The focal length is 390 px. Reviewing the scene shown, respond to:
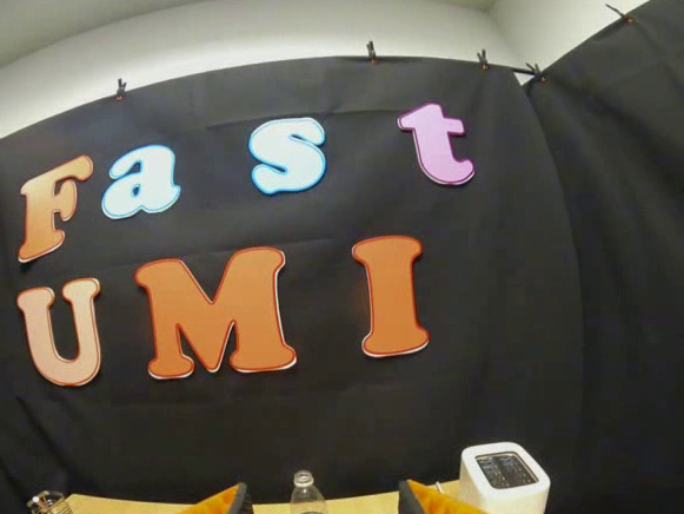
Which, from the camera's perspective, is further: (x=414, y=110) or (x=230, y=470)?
(x=414, y=110)

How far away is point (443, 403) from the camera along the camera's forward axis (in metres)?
0.825

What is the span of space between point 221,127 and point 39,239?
0.610m

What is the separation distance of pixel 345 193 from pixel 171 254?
1.444 feet

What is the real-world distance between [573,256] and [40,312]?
1.436 m

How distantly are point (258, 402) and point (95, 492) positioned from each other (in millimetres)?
576

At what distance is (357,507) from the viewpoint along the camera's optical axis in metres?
0.662

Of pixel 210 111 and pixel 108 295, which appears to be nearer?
pixel 108 295

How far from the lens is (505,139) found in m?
0.967

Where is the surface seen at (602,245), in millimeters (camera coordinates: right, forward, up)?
(668, 814, 68)

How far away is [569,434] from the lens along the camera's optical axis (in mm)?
800

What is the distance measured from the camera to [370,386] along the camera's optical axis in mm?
818

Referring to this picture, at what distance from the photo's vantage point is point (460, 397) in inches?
32.71

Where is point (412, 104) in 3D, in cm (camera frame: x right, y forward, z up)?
(19.8, 97.1, 49.0)

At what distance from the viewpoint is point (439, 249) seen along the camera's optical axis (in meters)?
0.897

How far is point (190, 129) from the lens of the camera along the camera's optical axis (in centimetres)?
92.2

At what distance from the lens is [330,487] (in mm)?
754

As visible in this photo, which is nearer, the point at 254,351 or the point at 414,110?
the point at 254,351

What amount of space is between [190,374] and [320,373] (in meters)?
0.303

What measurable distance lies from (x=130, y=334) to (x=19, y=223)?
0.554 metres

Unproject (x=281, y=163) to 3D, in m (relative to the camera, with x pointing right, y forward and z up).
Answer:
(-0.143, 0.908, 0.267)
